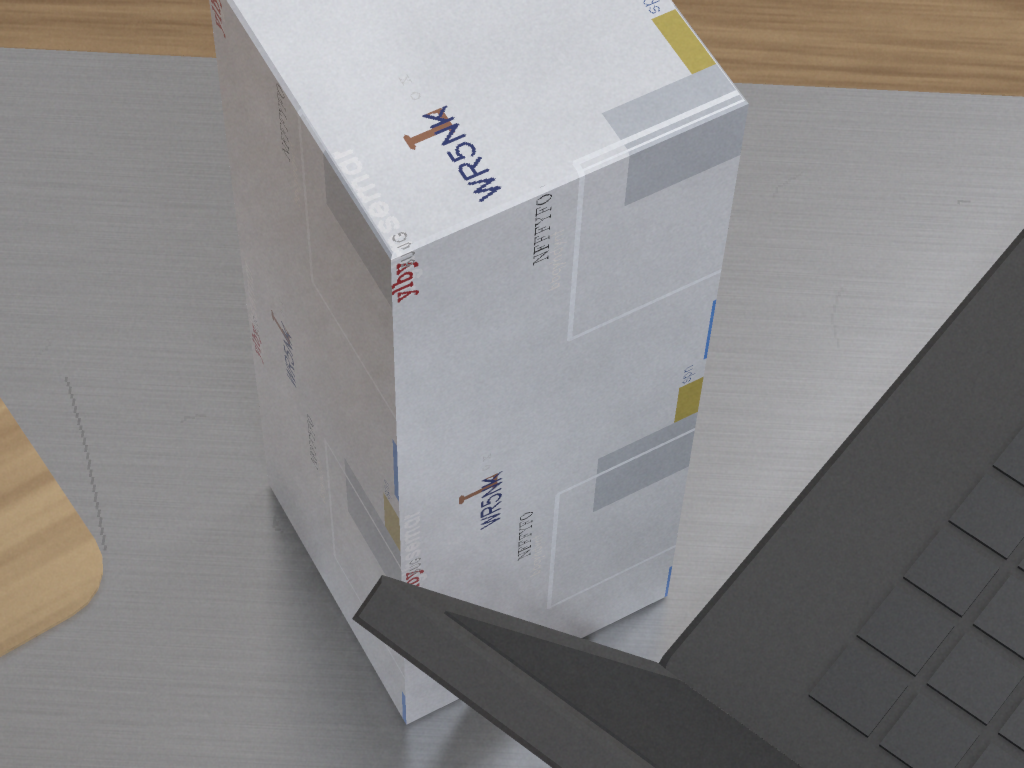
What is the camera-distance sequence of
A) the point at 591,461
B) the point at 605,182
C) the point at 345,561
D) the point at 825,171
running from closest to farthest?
the point at 605,182
the point at 591,461
the point at 345,561
the point at 825,171

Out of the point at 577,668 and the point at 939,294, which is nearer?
the point at 577,668

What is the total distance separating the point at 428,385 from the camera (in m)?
0.449

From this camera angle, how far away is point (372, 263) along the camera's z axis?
1.382 ft

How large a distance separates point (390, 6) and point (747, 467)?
205mm

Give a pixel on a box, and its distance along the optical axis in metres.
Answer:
[479, 291], 0.432 metres

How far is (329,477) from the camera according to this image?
20.85 inches

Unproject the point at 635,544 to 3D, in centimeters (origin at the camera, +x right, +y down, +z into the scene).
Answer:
(2.7, 3.5, 55.3)

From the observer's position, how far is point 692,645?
56.7 cm

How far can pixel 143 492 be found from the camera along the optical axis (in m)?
0.598

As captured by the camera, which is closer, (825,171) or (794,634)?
(794,634)

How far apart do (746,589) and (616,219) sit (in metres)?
0.162

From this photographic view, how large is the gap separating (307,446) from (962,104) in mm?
225

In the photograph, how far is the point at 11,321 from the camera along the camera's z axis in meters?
0.623

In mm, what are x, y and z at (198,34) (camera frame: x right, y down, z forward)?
(-202, -225, 1619)

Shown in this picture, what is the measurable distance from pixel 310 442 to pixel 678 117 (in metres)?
0.141

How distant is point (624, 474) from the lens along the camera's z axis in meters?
0.521

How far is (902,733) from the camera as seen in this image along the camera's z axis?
556mm
